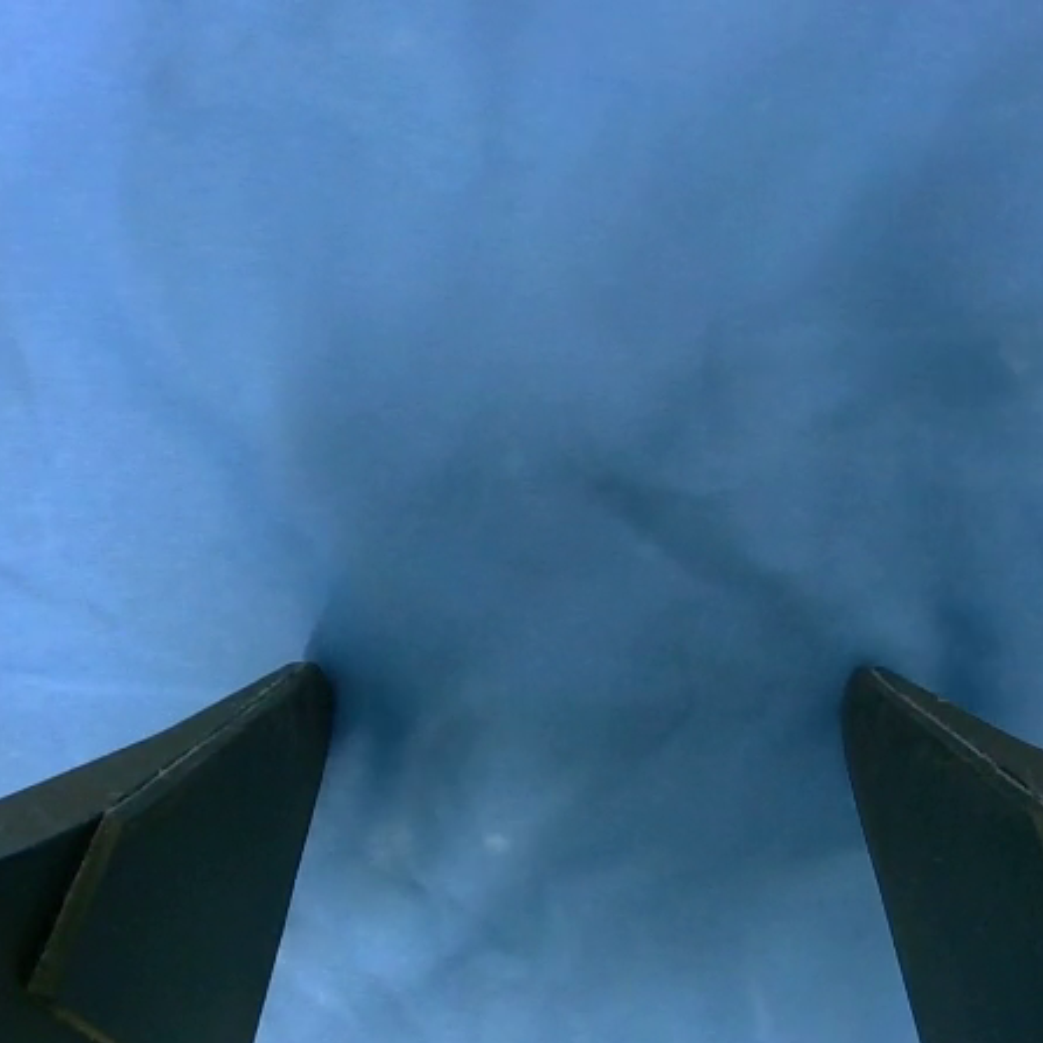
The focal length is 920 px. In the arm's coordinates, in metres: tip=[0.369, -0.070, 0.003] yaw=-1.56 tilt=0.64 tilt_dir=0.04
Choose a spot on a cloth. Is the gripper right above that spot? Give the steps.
Cloth: at (611, 373)
Where the gripper would land: (571, 673)
Offset right in the picture ≈ 0.007 m
Offset up in the picture ≈ 0.048 m
Picture right, in the arm's axes = (cos(yaw), sin(yaw)) = (cos(-1.56), sin(-1.56)) = (0.011, -1.000)
Picture up, in the arm's axes = (-sin(yaw), cos(yaw)) = (1.000, 0.011)
Move = offset right × picture right + offset up × picture up = 0.007 × (0.011, -1.000) + 0.048 × (1.000, 0.011) = (0.048, -0.006) m
Target = tip + move = (0.369, -0.070) + (0.048, -0.006) = (0.417, -0.076) m
Distance to move = √(0.048² + (-0.006)²) = 0.048 m
Lined up (within 0.02 m)? 0.048 ≥ 0.02, so no
